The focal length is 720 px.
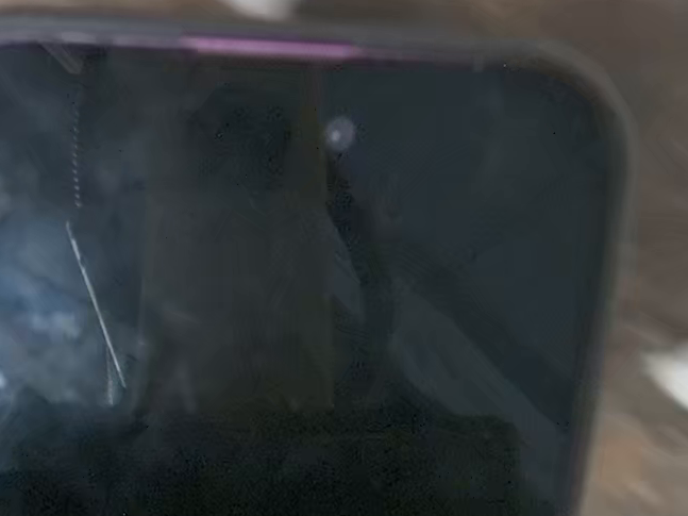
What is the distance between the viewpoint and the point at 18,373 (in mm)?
70

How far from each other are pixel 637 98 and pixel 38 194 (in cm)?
7.1

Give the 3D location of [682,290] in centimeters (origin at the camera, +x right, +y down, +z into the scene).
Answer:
(4.2, 0.5, 10.0)

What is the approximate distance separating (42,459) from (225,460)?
20 mm

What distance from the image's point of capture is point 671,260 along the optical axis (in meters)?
0.099

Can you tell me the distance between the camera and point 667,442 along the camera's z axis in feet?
0.340

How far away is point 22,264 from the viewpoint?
0.069 metres

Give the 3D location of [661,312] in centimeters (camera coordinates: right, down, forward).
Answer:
(4.0, 0.7, 10.0)

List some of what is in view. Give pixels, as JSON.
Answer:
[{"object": "dark grey case", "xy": [238, 363]}]

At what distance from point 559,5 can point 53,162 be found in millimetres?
61

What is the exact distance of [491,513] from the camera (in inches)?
3.20

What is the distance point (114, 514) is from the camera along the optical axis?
0.073 m

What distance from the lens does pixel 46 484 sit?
2.81 inches

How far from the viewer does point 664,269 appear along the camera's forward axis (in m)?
0.099
